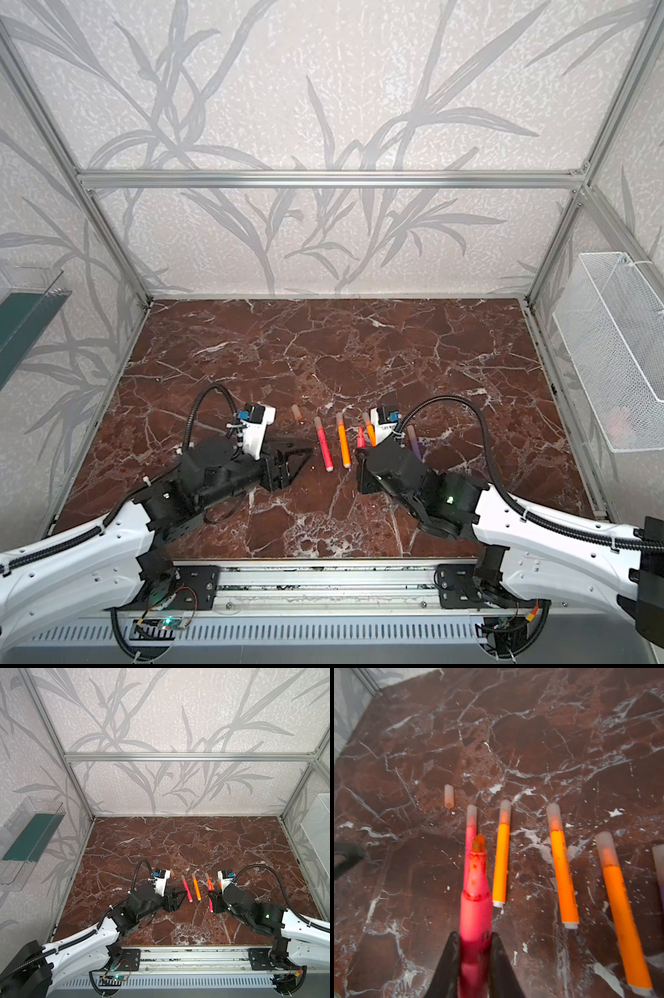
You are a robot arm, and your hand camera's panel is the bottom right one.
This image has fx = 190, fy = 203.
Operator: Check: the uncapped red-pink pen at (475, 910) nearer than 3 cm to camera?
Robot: no
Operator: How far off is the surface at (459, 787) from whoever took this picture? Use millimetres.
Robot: 319 mm
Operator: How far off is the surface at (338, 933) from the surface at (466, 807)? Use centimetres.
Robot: 29.1 cm
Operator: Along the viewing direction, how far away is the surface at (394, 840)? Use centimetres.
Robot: 31.4 cm
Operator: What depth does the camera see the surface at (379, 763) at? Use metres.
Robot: 0.424 m
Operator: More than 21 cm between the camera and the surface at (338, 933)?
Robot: yes
